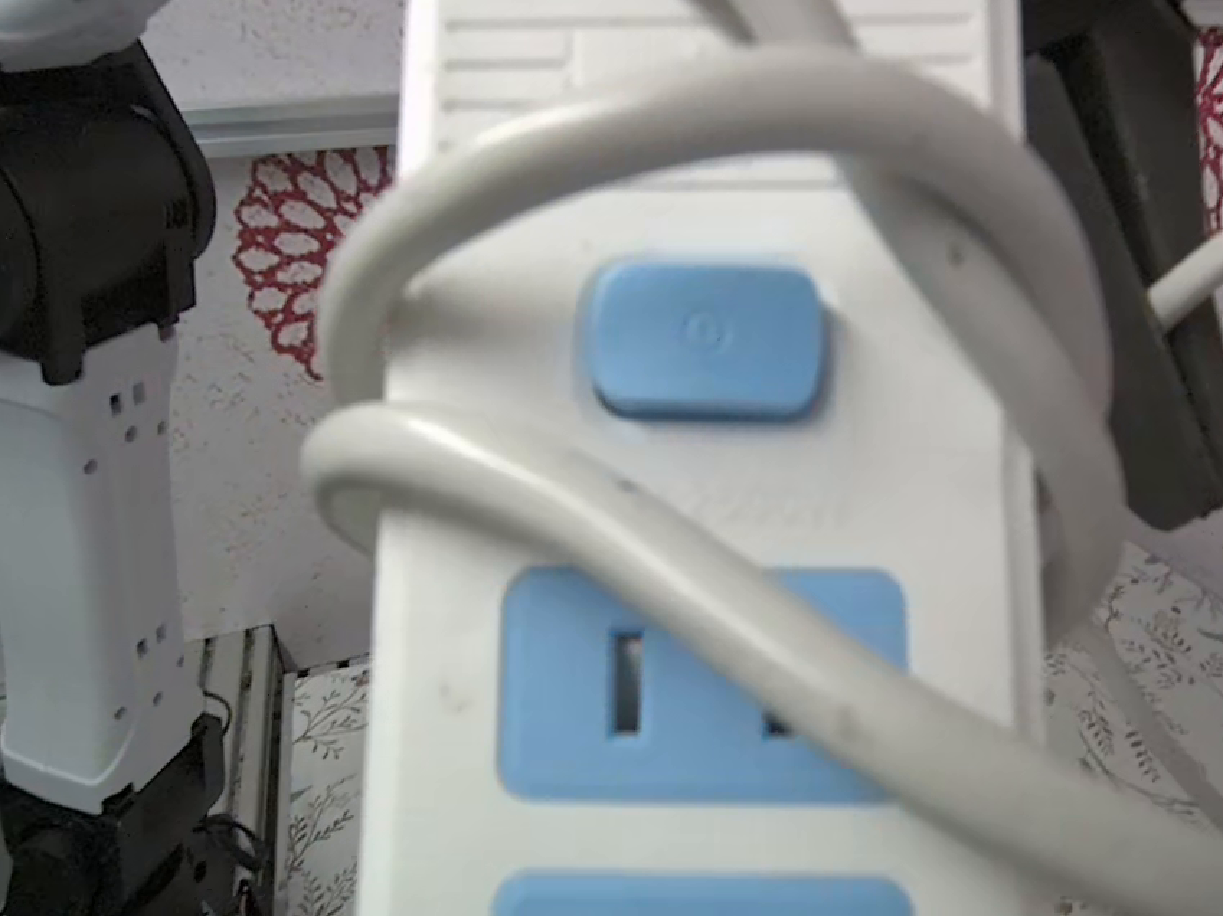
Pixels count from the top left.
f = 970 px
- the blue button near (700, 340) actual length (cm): 2.0
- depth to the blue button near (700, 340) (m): 0.081
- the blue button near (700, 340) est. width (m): 0.012
